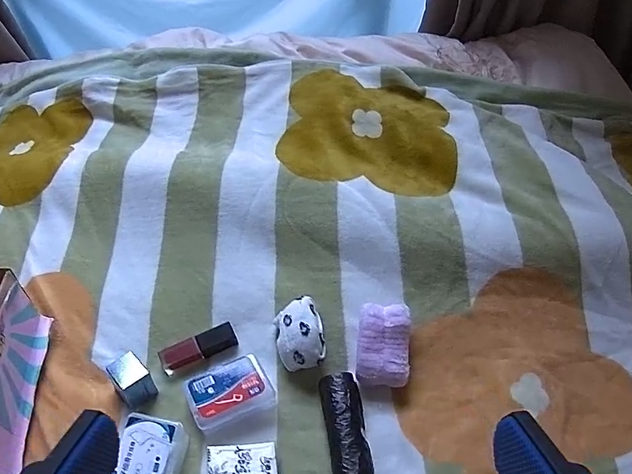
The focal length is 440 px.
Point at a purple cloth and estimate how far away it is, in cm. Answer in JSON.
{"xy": [384, 345], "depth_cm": 42.7}
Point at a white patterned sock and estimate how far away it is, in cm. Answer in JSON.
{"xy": [302, 334], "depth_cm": 43.2}
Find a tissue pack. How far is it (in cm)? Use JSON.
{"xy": [244, 470], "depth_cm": 37.4}
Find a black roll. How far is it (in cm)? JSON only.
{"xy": [351, 451], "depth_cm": 38.2}
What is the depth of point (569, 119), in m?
0.641
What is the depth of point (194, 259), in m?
0.511
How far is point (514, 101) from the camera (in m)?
0.652
